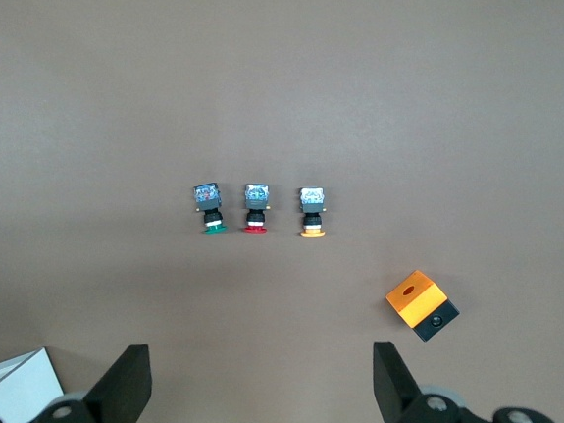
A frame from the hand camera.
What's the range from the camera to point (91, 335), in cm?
It's roughly 64.6 cm from the lens.

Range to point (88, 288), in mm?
It's roughly 636 mm from the lens.

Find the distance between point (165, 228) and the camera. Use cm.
Roughly 62.5 cm from the viewpoint.

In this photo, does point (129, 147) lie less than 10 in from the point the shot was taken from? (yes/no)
no

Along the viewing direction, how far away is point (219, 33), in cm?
58.6 cm.

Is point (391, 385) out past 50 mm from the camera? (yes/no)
yes

